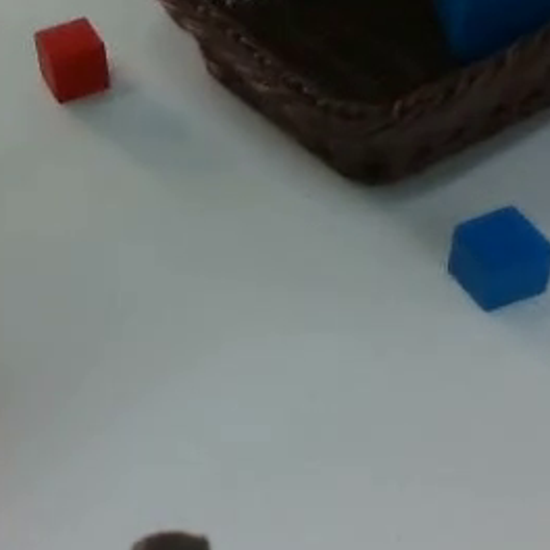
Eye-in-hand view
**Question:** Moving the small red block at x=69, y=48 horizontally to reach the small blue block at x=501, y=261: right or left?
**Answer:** right

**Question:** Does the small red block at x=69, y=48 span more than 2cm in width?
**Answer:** yes

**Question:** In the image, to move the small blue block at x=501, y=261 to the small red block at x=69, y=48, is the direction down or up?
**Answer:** up

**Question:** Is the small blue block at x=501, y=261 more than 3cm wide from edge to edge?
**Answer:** yes

